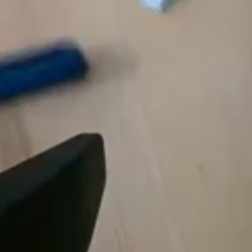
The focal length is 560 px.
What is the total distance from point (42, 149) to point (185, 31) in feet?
0.167

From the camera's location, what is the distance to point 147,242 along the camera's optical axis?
0.494 feet

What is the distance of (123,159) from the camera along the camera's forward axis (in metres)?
0.157

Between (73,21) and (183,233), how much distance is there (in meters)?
0.069

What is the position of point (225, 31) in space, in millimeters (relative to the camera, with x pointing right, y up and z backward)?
(28, 27, -156)

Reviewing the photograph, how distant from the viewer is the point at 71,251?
0.327 feet

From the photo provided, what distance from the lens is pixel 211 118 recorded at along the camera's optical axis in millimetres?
153

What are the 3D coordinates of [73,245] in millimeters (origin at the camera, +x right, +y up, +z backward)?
(-8, -20, -99)

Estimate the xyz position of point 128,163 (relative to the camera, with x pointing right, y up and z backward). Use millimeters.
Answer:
(1, -10, -156)

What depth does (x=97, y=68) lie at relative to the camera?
6.45 inches

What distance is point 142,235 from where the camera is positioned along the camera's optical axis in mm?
151

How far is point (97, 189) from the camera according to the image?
0.111m

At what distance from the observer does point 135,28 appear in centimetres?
16.3

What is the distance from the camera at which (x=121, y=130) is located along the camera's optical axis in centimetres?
15.8
